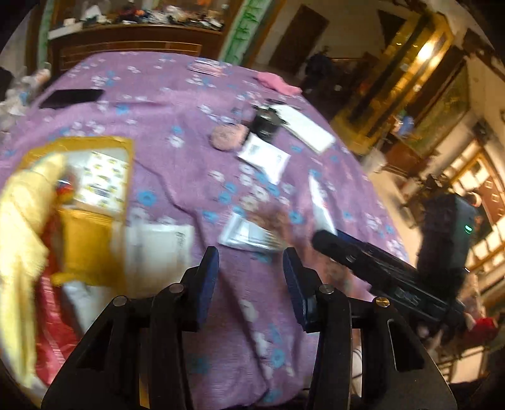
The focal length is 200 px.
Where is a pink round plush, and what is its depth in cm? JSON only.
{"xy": [227, 137], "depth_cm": 28.5}
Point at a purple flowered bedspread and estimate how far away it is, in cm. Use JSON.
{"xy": [251, 353], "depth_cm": 14.4}
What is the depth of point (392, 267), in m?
0.102
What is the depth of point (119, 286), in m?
0.134
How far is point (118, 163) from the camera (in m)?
0.173
